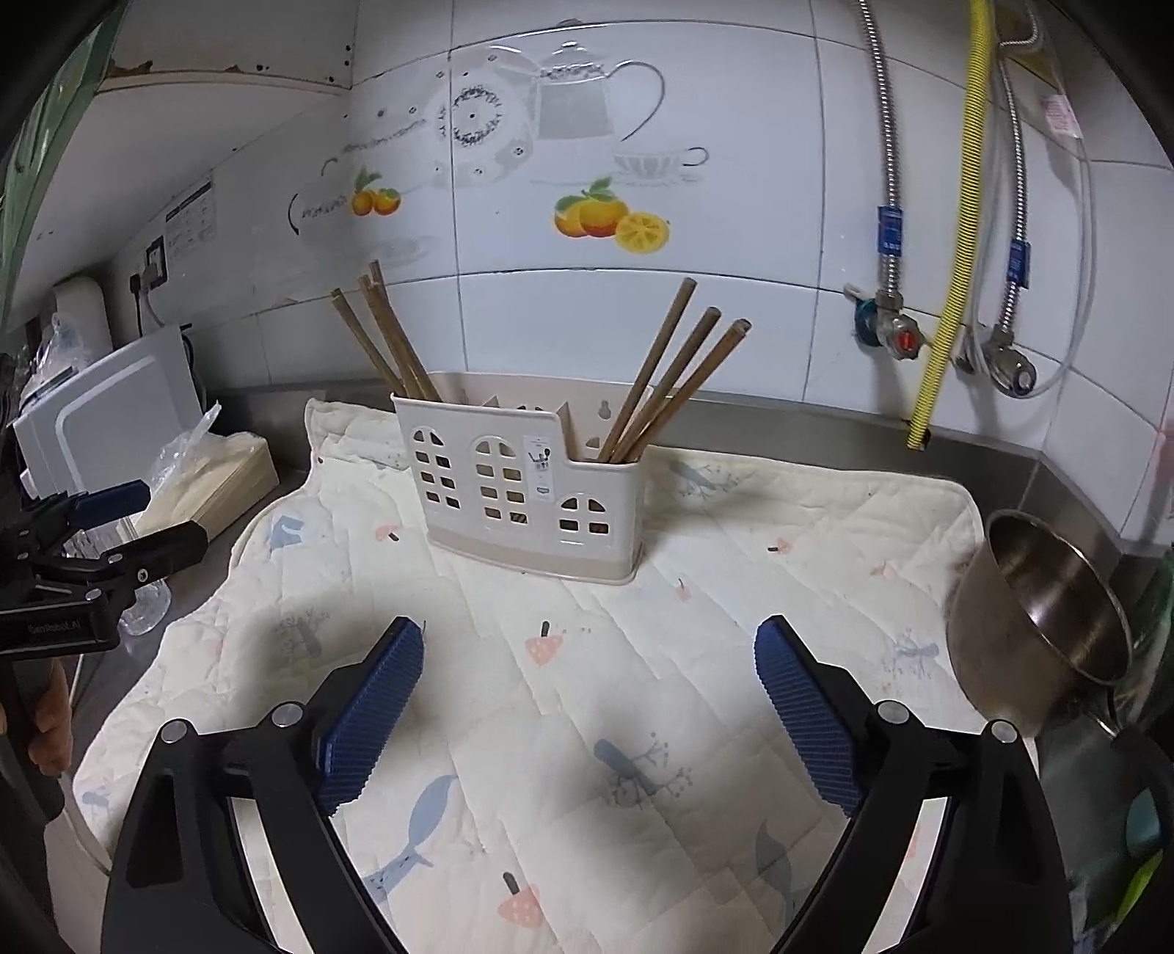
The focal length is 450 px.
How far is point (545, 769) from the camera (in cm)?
22.2
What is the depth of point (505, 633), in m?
0.311
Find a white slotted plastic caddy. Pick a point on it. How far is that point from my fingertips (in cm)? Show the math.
Where the fingertips would meet: at (588, 623), depth: about 12.9 cm
White slotted plastic caddy: at (511, 485), depth: about 32.2 cm
Forward = object depth - fingertip depth = 32.2 - 12.9 = 19.3 cm
Right of the fingertips: about -5.4 cm
Down from the fingertips: about -4.6 cm
Straight-line distance = sqrt(forward^2 + right^2 + down^2) = sqrt(19.3^2 + (-5.4)^2 + (-4.6)^2) = 20.6 cm
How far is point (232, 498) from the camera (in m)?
0.435
